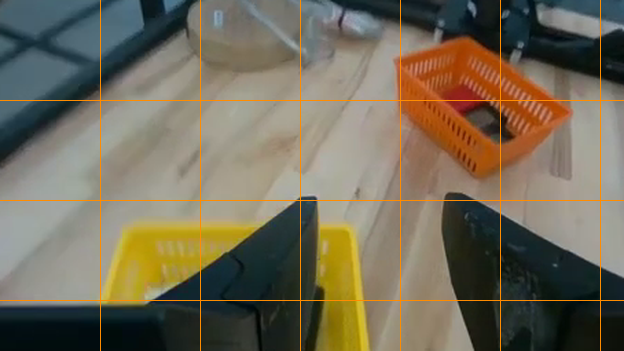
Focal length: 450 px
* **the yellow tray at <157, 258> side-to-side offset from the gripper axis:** 143 millimetres to the left
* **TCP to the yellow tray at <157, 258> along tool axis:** 167 millimetres
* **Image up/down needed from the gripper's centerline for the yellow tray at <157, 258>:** down
